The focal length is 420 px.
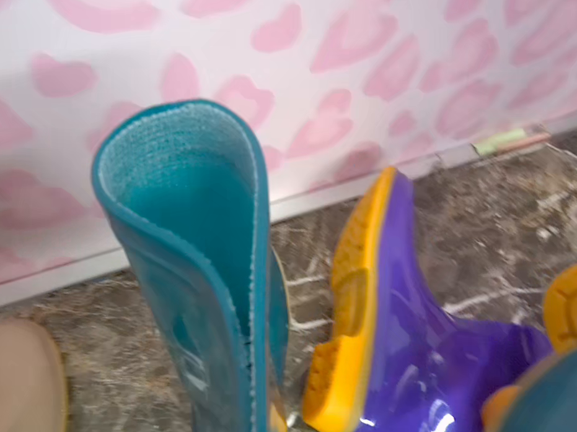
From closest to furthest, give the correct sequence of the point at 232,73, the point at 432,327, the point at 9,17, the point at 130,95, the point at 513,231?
the point at 9,17 < the point at 130,95 < the point at 232,73 < the point at 432,327 < the point at 513,231

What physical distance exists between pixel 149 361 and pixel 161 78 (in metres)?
0.222

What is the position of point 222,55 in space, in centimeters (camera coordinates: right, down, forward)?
(-4.7, -10.3, 29.8)

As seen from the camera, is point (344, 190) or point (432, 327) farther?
point (344, 190)

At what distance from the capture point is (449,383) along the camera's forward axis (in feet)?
1.078

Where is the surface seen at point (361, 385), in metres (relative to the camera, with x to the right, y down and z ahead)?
(0.053, 0.119, 0.304)

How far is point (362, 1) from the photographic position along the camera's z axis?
1.029 feet

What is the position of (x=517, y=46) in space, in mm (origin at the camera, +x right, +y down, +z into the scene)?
(215, -148, 432)

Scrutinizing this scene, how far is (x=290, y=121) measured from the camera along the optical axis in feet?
1.250

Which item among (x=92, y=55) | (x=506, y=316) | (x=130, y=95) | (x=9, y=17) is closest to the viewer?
(x=9, y=17)

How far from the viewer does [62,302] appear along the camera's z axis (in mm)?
370

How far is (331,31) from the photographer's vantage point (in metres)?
0.322

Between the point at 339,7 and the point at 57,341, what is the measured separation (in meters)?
0.344

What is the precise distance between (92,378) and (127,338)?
0.043 metres

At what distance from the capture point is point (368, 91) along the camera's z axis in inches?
15.50

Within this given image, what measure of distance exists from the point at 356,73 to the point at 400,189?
0.323 feet

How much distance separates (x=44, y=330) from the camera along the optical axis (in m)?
0.333

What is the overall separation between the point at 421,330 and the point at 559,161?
13.08 inches

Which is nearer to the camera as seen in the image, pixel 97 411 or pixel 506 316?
pixel 97 411

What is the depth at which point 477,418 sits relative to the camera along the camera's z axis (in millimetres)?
329

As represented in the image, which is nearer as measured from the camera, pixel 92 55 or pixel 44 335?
pixel 92 55

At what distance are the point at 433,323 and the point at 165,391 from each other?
231 mm

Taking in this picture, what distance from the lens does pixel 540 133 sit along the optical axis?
1.828 feet
